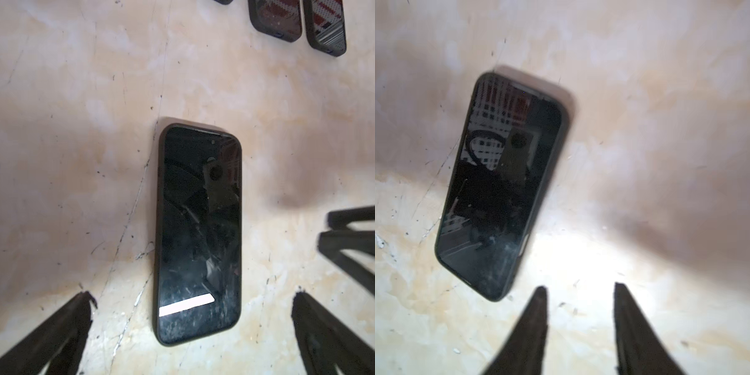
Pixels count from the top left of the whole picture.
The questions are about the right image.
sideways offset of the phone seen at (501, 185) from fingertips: left: 57 millimetres
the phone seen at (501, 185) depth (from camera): 153 millimetres
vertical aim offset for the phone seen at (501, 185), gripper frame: up: 17 millimetres
